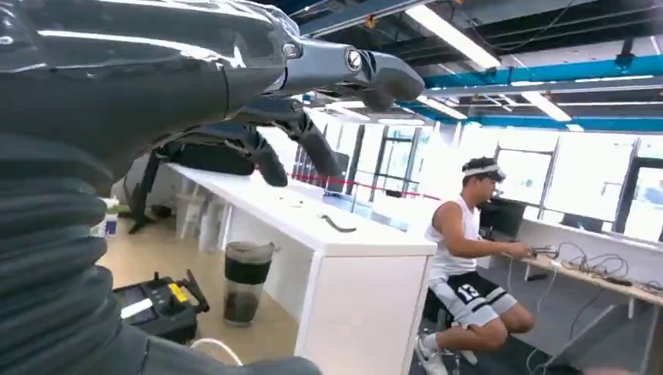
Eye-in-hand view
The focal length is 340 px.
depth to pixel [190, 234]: 105.8 centimeters
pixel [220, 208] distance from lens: 99.7 centimeters
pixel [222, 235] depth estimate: 99.6 centimeters
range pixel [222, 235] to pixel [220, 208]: 7.9 centimeters
